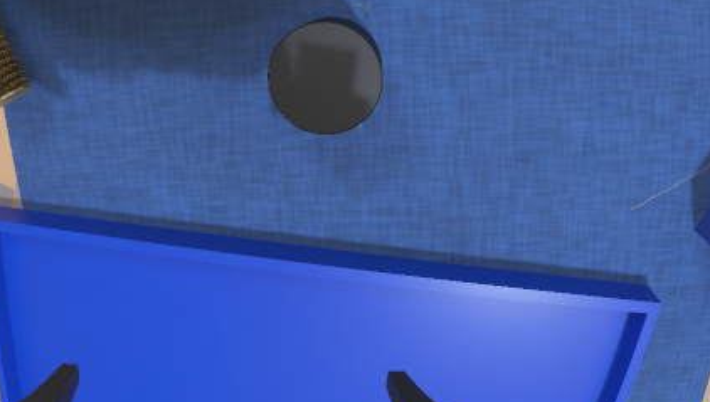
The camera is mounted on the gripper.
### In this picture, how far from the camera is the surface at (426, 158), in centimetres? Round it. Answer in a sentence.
The surface at (426, 158) is at a depth of 23 cm.

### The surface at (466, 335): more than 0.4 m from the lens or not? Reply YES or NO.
NO

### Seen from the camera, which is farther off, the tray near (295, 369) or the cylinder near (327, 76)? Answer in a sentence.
Of the two, the tray near (295, 369) and the cylinder near (327, 76), the farther is the tray.

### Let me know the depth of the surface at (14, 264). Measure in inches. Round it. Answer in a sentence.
In camera coordinates, the surface at (14, 264) has a depth of 10 in.

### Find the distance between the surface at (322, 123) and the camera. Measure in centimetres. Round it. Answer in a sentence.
Relative to the camera, the surface at (322, 123) sits at a depth of 19 cm.

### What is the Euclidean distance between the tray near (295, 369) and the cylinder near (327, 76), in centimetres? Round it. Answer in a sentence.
The real-world distance between the tray near (295, 369) and the cylinder near (327, 76) is approximately 13 cm.

